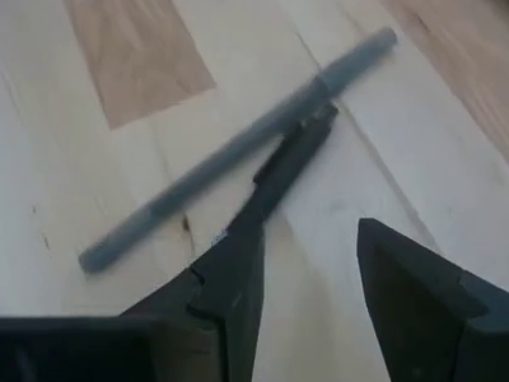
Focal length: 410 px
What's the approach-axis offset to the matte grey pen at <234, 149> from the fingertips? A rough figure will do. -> About 5 centimeters
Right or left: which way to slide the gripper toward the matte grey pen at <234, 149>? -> Left
